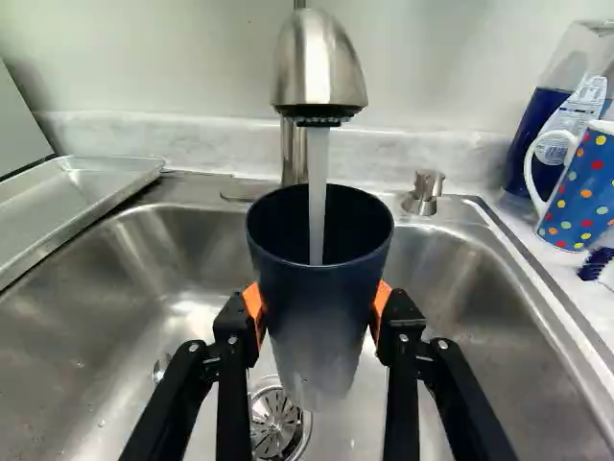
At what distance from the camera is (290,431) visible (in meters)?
0.319

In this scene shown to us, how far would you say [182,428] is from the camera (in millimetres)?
97

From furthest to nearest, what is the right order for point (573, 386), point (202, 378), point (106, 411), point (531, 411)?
point (106, 411) → point (531, 411) → point (573, 386) → point (202, 378)

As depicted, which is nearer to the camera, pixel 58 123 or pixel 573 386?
pixel 573 386

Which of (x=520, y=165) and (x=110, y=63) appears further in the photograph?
(x=110, y=63)

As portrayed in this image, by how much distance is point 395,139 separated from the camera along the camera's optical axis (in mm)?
386

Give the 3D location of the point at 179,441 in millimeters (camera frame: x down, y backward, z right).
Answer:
(84, -94, -57)

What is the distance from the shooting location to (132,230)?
344 mm

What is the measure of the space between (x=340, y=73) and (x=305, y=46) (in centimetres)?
2.2

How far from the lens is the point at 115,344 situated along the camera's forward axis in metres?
0.329

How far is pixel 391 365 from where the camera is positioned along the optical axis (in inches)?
4.34

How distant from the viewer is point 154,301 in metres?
0.397

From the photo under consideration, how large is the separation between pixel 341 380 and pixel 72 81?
64.4cm

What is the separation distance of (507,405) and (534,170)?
301 mm

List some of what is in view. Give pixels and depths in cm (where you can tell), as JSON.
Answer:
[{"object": "polka-dot mug", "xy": [580, 192]}, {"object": "faucet", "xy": [318, 72], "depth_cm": 10.5}, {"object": "bottle", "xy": [566, 126], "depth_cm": 27.5}, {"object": "dark blue cup", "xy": [318, 299]}, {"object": "metal tray", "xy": [78, 197], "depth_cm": 36.1}, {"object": "sink", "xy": [126, 318], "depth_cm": 34.5}]

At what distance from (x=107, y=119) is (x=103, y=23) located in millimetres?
148

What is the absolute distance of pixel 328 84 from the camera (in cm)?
10.5

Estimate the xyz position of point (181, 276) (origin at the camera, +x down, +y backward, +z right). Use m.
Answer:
(0.064, -0.415, -0.243)
